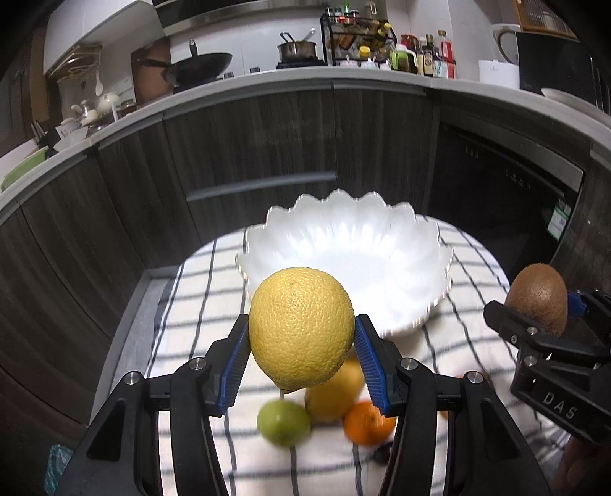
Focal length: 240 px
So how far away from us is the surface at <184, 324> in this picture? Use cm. 29.7
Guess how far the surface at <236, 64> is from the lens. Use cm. 90.0
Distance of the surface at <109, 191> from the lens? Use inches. 28.8
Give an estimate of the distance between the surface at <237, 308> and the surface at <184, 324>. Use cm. 8.4
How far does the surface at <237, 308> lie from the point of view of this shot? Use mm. 317
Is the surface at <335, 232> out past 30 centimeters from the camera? yes
